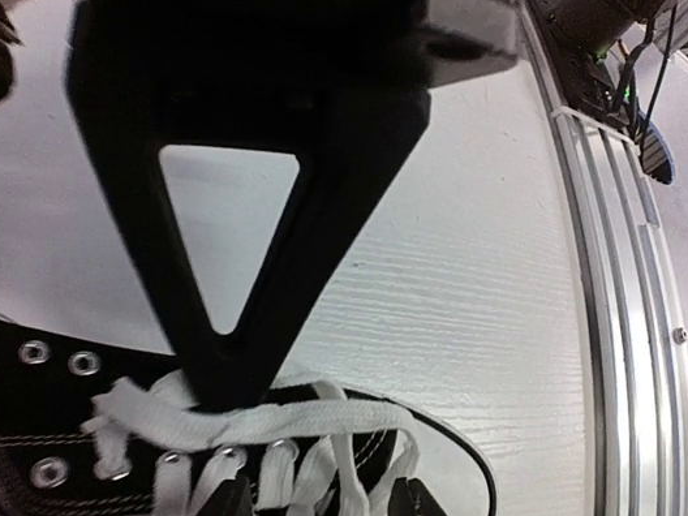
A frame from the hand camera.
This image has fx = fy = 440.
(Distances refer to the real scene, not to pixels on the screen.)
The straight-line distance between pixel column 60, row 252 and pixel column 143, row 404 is 4 in.
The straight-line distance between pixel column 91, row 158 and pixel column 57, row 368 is 3 in.
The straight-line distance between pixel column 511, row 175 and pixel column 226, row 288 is 7 in.
